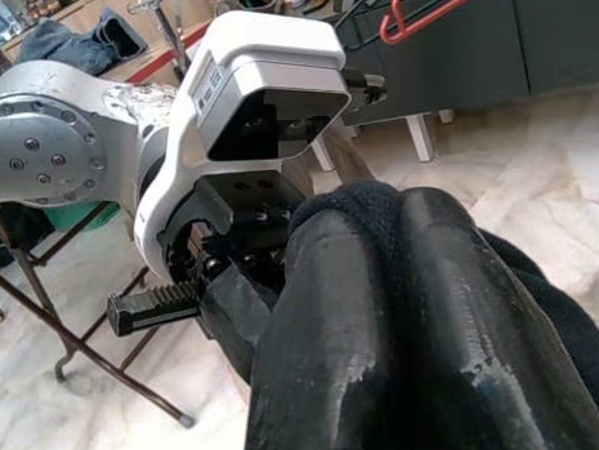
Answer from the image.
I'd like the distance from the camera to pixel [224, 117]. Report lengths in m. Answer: About 0.155 m.
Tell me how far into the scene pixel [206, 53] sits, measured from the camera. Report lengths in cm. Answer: About 15.3 cm.
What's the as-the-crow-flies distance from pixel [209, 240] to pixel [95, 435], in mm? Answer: About 1371 mm.
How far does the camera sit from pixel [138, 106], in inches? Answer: About 9.2 in.
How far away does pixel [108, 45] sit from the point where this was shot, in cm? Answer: About 123.0 cm.
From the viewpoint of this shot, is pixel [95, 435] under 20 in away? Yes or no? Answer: No.
